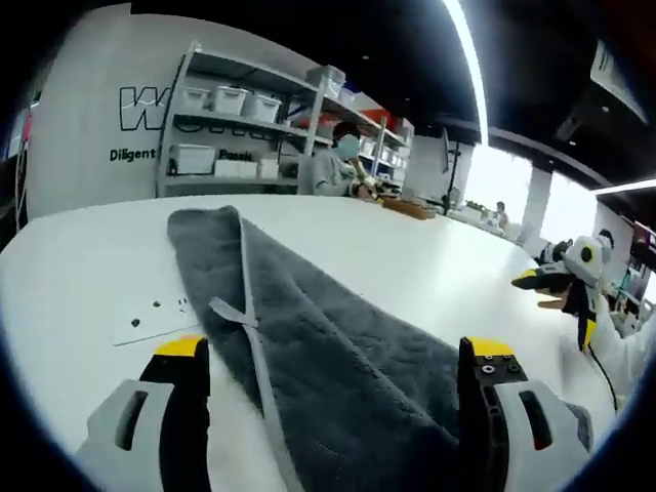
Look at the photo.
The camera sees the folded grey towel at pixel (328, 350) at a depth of 6 inches.
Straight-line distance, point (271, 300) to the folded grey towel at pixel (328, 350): 3 inches.
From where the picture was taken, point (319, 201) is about 37 inches away.
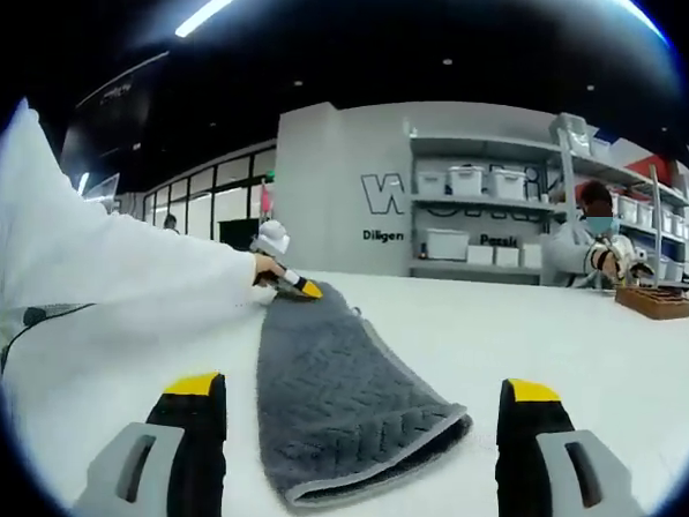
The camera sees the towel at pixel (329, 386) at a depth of 9 inches.
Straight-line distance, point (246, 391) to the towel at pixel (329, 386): 4 inches.
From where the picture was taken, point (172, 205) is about 188 inches away.
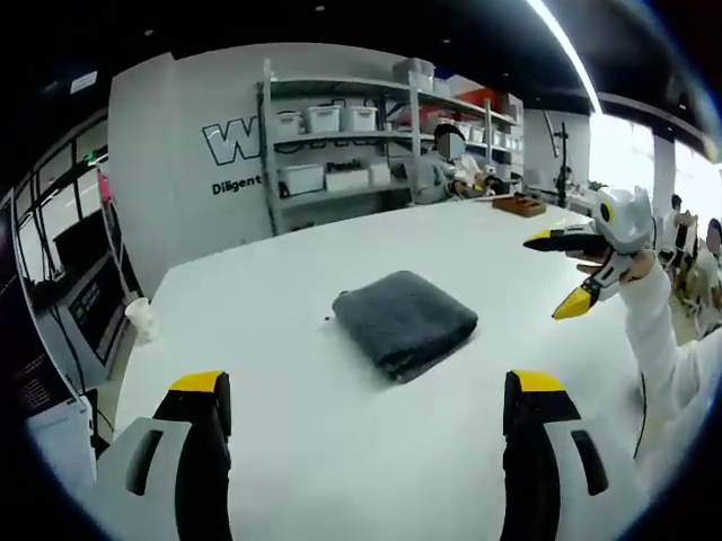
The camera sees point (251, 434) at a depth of 9 inches.
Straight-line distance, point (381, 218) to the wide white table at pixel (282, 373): 34 inches.
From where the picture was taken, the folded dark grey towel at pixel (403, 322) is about 13 inches away.
